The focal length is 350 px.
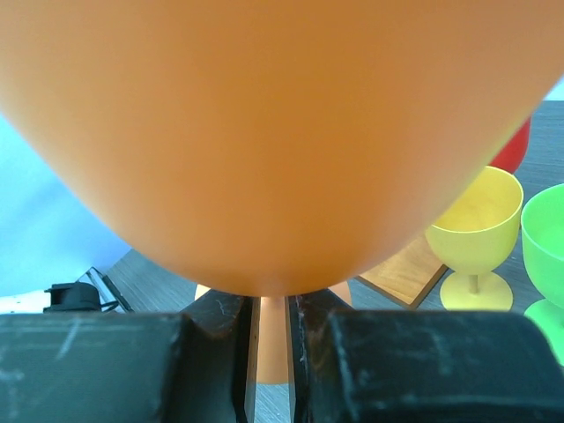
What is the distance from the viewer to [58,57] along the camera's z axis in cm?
4.3

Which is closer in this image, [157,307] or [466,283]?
[466,283]

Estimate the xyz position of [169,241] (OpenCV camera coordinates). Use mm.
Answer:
(-21, 5, 68)

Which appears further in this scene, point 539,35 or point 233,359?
point 233,359

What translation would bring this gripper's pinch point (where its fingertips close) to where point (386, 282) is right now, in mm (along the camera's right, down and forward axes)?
(142, 68, 292)

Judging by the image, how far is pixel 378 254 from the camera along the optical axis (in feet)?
0.244

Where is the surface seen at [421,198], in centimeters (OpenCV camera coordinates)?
(2.5, -0.3, 6.1)

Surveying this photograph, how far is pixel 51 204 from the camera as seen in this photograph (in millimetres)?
738

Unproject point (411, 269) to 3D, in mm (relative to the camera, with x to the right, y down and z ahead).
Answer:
(170, 68, 438)

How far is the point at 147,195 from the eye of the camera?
0.190 ft

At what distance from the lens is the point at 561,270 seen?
235 mm

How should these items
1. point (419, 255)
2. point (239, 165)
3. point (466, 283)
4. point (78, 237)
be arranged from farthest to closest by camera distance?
point (78, 237) → point (419, 255) → point (466, 283) → point (239, 165)

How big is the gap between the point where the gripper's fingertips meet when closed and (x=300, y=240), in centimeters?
8.7

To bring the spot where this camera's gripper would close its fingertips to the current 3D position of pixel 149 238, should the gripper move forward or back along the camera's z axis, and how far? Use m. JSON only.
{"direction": "back", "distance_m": 0.080}

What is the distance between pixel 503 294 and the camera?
0.386m

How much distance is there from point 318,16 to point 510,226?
0.300m

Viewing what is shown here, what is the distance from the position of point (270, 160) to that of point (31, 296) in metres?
0.569

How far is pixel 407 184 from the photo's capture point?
0.056m

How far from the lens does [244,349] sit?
0.085m

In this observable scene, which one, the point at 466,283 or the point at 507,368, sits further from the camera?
the point at 466,283

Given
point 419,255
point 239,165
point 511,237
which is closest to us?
point 239,165

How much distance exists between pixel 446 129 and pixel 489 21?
14 millimetres

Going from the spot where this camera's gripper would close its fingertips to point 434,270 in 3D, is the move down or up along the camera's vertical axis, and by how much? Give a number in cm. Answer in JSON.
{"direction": "down", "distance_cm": 5.0}

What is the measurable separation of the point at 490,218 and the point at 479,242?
82 mm

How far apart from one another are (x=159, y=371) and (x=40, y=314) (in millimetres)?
13

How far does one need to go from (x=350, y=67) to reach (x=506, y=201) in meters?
0.335

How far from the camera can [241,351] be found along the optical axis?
0.077 m
